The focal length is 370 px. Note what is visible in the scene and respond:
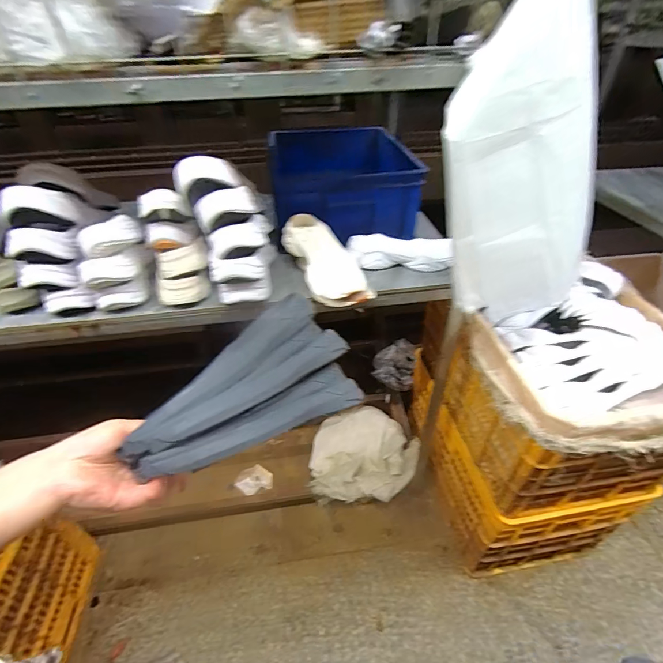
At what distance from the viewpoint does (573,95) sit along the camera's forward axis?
1.619ft

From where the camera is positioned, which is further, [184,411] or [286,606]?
[286,606]

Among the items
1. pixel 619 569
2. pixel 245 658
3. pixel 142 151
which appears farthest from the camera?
pixel 142 151

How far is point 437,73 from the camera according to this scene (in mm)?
532

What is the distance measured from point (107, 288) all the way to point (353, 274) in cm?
48.9

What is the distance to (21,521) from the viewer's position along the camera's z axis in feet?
1.004

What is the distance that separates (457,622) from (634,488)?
2.055ft

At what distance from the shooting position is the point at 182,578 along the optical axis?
1.206m

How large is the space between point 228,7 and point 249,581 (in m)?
1.404

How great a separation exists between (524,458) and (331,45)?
0.840m

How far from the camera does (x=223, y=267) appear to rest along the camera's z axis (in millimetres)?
658

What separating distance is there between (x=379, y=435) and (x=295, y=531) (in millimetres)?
459

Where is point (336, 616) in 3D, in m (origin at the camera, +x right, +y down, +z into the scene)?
(0.016, 0.851, 1.118)

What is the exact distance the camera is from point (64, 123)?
78.08 inches

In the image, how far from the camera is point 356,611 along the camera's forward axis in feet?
3.686

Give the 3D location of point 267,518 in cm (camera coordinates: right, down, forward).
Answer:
(-23.0, 67.4, 135.0)

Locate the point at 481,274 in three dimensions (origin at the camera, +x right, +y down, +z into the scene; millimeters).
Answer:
(258, -99, 643)

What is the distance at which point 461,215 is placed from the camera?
1.954 ft

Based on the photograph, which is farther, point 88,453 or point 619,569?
point 619,569

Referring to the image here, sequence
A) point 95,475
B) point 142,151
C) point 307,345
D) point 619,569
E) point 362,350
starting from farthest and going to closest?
point 142,151, point 362,350, point 619,569, point 307,345, point 95,475

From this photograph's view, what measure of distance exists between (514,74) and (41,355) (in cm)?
191.8

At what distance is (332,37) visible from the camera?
1.617ft

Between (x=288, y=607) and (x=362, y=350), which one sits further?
(x=362, y=350)
